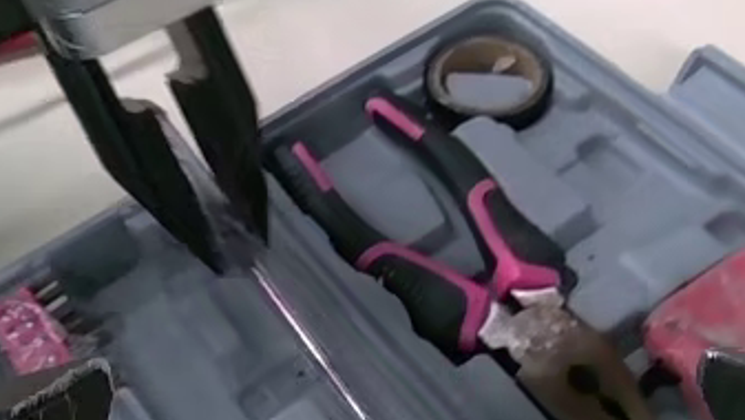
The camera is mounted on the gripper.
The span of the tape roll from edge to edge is 44 millimeters.
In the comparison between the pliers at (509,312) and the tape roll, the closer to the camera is the pliers.
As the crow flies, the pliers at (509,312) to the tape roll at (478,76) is 106 millimeters.
